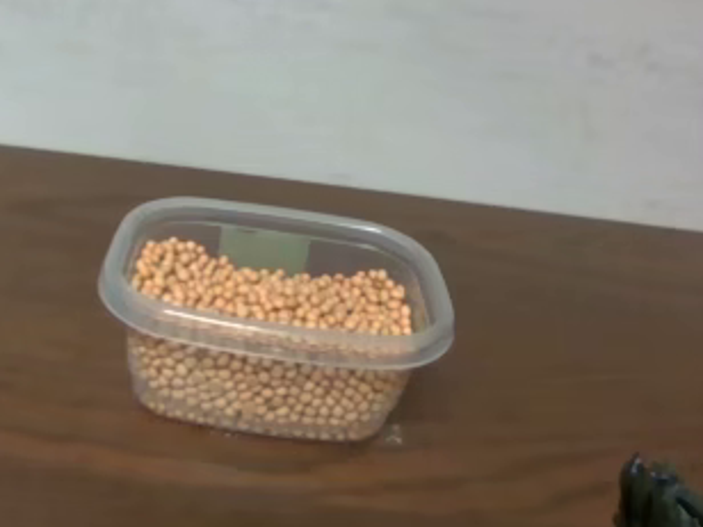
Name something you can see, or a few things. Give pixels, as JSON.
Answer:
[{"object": "clear container", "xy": [272, 345]}]

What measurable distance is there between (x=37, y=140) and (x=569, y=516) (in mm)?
467

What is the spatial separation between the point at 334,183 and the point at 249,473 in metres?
0.34

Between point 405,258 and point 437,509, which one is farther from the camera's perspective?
point 405,258

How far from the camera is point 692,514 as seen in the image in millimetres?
88

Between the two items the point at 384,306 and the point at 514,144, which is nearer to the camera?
the point at 384,306

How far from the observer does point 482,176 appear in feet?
2.12

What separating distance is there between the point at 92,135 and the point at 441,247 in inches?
11.34

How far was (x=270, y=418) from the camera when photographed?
336mm

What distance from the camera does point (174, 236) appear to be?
381 mm

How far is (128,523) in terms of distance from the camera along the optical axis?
0.933 ft

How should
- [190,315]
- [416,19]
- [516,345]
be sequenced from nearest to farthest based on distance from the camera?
[190,315] → [516,345] → [416,19]

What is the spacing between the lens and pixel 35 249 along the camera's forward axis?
1.463 ft

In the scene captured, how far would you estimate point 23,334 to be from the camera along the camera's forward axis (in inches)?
14.62

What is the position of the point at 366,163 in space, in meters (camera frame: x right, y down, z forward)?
(0.009, -0.082, 0.624)

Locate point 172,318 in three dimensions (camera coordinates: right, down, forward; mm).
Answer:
(-73, 22, 295)

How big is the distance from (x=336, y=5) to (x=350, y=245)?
0.797ft

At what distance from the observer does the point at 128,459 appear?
0.31 metres
